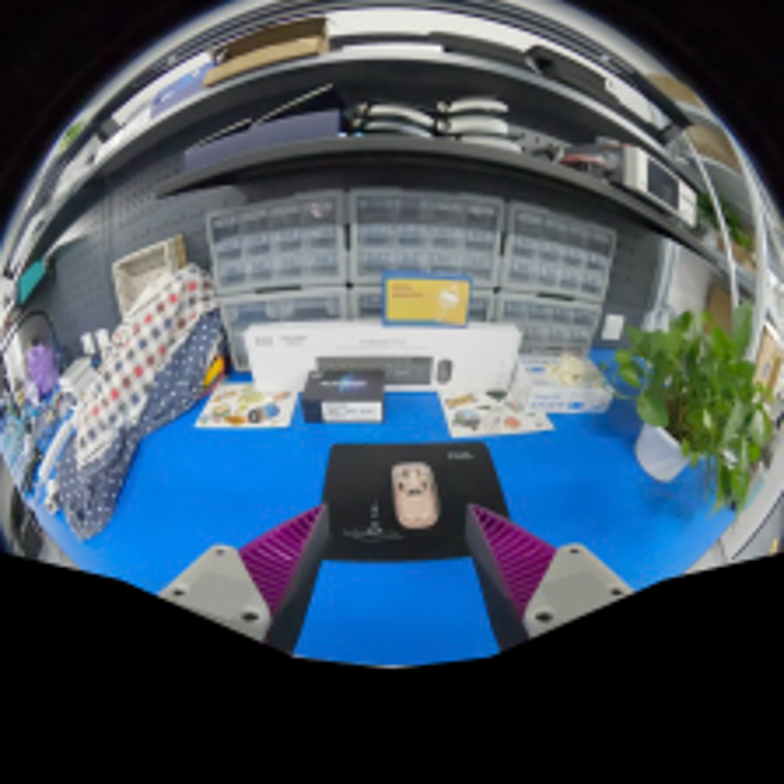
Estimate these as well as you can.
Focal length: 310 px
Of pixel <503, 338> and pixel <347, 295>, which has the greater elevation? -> Pixel <347, 295>.
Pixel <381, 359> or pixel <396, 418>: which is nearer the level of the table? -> Pixel <396, 418>.
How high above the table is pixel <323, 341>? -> 12 centimetres.
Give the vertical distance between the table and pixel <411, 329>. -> 14 centimetres.
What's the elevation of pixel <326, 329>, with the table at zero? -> 14 centimetres.
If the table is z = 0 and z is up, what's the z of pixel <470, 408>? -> 0 centimetres.
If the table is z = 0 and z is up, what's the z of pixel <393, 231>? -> 31 centimetres.
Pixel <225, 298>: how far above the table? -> 20 centimetres.
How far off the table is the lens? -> 37 centimetres.
